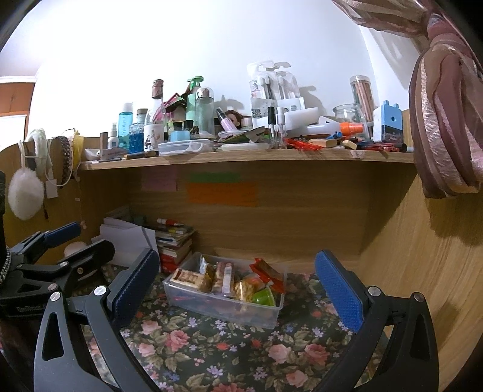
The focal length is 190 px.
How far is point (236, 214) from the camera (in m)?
0.50
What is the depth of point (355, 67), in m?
0.33
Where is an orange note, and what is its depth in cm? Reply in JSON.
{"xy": [238, 194], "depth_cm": 48.9}
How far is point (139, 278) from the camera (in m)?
0.07
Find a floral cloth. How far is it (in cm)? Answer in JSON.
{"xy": [188, 351], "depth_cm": 24.2}
